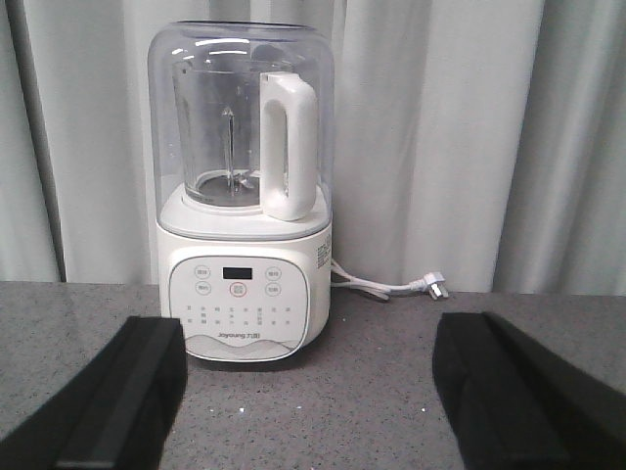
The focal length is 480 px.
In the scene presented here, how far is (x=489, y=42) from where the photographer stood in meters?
0.60

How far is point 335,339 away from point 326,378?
0.231 feet

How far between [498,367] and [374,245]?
0.61 meters

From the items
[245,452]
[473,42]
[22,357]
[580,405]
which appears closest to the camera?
[580,405]

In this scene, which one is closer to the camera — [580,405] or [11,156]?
[580,405]

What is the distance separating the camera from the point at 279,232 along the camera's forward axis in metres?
0.50

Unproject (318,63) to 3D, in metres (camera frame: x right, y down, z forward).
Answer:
(0.005, -0.155, 0.483)

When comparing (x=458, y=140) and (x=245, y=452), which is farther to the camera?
(x=458, y=140)

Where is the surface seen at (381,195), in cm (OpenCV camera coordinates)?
(9.5, -3.3, 67.4)

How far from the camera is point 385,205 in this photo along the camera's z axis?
0.68 metres

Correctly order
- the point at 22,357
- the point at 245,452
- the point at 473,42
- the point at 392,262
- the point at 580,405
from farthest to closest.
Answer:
the point at 392,262, the point at 473,42, the point at 22,357, the point at 245,452, the point at 580,405

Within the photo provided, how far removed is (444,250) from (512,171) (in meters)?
0.14

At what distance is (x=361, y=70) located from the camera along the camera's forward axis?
1.989ft

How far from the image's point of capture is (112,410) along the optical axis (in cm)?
7.6

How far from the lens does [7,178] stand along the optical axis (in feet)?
2.14

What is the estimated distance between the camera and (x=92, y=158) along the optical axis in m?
0.65

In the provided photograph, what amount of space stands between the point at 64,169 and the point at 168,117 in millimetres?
213

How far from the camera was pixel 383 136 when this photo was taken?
64.5 cm

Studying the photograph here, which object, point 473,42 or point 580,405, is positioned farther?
point 473,42

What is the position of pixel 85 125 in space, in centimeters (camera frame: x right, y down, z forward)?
(-29.4, -12.0, 62.8)

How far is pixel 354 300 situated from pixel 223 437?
0.919 ft

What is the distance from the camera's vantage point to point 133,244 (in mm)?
704

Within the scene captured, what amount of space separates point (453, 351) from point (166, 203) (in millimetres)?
497
